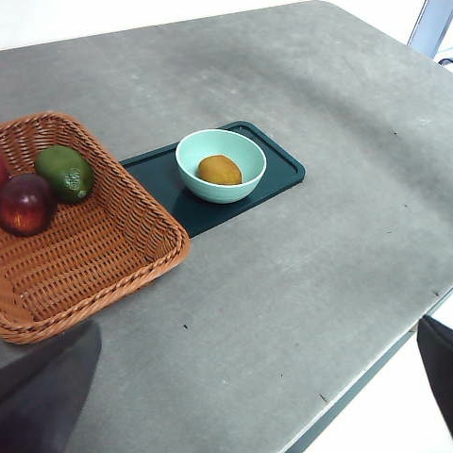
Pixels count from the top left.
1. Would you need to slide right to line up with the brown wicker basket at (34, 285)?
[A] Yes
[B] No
B
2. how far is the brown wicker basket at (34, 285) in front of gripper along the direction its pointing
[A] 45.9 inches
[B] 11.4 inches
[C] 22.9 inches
B
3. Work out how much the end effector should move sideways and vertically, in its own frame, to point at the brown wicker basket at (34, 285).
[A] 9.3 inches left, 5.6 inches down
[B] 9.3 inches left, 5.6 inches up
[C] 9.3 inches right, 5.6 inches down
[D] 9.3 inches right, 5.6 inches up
A
